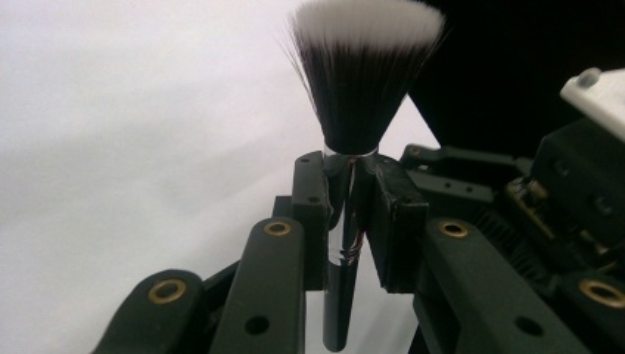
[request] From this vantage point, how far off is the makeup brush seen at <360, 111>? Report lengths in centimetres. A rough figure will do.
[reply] Its depth is about 8 centimetres.
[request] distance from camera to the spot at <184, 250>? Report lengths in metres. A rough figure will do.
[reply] Its depth is about 0.18 metres.
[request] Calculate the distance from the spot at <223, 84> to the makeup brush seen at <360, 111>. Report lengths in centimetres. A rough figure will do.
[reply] Looks like 19 centimetres.
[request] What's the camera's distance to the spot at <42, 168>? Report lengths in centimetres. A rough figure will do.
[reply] Estimated at 15 centimetres.
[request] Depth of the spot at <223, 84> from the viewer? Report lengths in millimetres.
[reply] Roughly 245 millimetres from the viewpoint.
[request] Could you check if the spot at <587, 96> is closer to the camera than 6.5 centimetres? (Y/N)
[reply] N.
